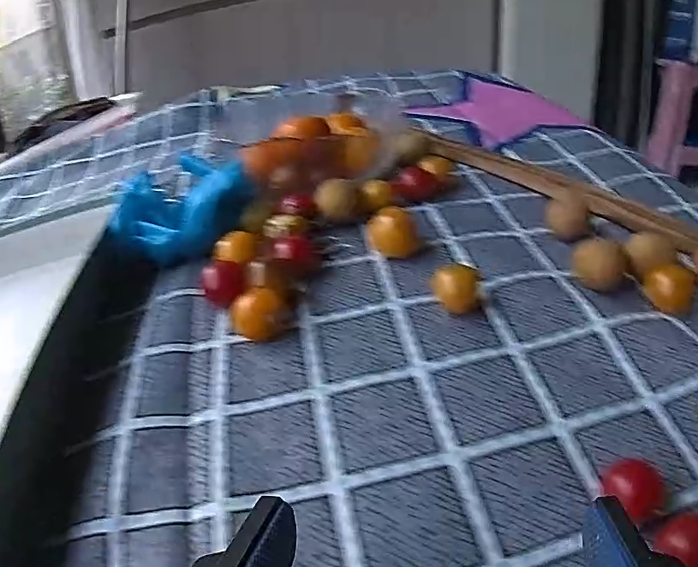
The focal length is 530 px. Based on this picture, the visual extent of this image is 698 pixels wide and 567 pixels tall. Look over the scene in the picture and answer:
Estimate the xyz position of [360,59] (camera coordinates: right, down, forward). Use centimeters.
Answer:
(1.4, -65.5, 144.9)

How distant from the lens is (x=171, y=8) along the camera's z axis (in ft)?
4.30

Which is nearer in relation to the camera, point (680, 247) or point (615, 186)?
point (680, 247)

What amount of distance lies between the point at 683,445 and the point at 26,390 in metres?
0.24

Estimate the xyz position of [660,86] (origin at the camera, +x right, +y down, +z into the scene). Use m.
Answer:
(0.930, -0.660, 1.370)

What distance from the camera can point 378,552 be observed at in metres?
0.14

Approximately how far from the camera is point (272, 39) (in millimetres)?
1402

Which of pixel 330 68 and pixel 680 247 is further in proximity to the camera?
pixel 330 68

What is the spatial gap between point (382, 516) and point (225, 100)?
48.6 cm

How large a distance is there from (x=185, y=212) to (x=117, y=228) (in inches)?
1.55

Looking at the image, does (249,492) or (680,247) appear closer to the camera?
(249,492)

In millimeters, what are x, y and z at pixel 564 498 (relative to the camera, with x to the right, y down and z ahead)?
(66, 65, 143)

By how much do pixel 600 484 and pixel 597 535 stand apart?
0.06 m

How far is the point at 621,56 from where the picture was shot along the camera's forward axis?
4.379ft

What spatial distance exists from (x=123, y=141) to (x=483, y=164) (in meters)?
0.36

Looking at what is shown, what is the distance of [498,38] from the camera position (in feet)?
4.63

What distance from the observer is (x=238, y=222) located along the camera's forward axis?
0.29m

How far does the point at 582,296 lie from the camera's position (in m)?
0.22

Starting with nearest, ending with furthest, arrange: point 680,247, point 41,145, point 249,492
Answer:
point 249,492 < point 680,247 < point 41,145

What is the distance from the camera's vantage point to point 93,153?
0.50 m

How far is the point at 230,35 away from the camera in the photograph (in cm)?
138.3

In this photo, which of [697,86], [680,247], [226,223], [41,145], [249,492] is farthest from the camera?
[697,86]

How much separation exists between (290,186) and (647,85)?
1.52 meters
